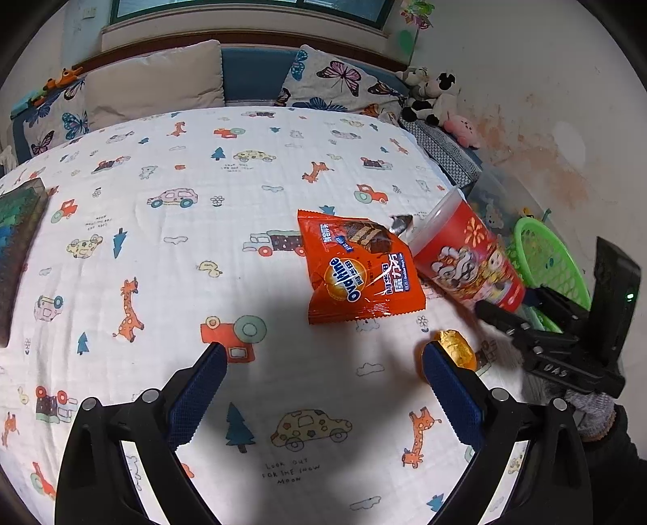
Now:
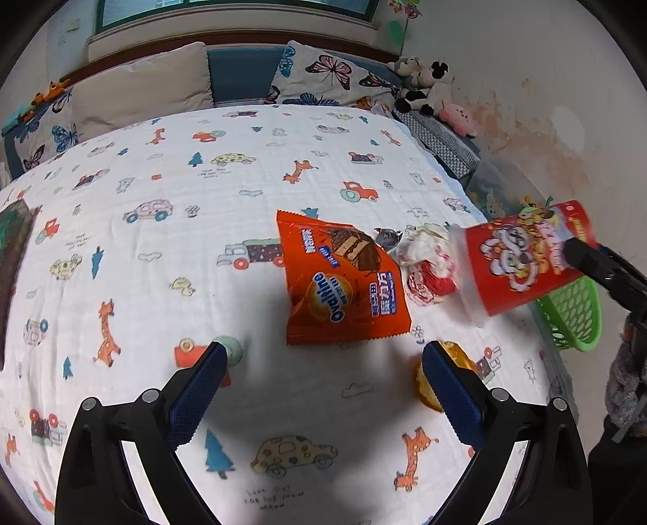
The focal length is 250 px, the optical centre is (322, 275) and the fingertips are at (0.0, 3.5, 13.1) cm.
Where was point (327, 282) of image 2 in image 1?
[342, 265]
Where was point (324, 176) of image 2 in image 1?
[339, 178]
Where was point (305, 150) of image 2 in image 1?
[321, 153]
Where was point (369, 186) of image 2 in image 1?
[380, 190]
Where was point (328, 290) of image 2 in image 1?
[343, 272]
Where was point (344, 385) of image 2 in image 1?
[358, 364]
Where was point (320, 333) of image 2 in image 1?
[339, 312]
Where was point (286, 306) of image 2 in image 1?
[307, 291]
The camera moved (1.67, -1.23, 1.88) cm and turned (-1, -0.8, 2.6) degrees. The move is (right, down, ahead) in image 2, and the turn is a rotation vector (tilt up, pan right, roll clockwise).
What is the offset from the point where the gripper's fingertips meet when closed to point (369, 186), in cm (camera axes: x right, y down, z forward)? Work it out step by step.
Same point in image 1: (380, 190)
Lens distortion: small
With the camera's turn undone = (380, 190) rotated by (1, 0.8, -2.6) degrees = (380, 182)
Disparity in x = 380 - 369 = 11 px
Pixels from centre = 380 - 322 = 58 px
Depth = (focal length · move right - pixels from centre · move ahead) / disparity = (250 · 1.67 - 58 · 1.88) / 11 = (417.5 - 109.04) / 11 = 308.46 / 11 = 28.0 cm
Right of the camera ≈ 5.6 cm
Down from the camera ≈ -10.6 cm
From the fingertips = (right, down, depth) - fingertips = (5.6, -10.6, 28.0) - (0.0, 3.5, 13.1) = (5.6, -14.1, 14.9) cm
Would the fingertips close on that exact spot? no
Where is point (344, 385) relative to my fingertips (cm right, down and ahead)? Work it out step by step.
Same point in image 1: (358, 364)
Lens distortion: too large to triangulate
Depth ≈ 15.0 cm
Right of the camera ≈ 1.4 cm
Down from the camera ≈ 7.2 cm
From the fingertips = (right, down, depth) - fingertips = (1.4, 7.2, 15.0) - (0.0, 3.5, 13.1) = (1.4, 3.7, 1.9) cm
Would the fingertips close on that exact spot? no
